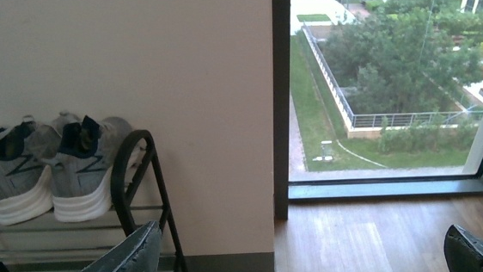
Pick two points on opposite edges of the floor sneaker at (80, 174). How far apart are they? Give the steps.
Actual span ≈ 15.7 cm
Opposite edges: (68, 221), (95, 121)
Apparent span = √((95 − 68)² + (221 − 121)²) = 104 px
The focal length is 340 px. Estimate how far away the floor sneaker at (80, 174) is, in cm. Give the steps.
Distance from the camera = focal length × actual span ÷ apparent span = 340 × 15.7 ÷ 104 = 51.3 cm
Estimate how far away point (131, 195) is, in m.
0.505
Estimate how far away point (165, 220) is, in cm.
73.6
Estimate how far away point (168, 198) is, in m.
0.727
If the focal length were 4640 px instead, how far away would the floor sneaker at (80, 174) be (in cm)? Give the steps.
Distance from the camera = focal length × actual span ÷ apparent span = 4640 × 15.7 ÷ 104 = 700.5 cm
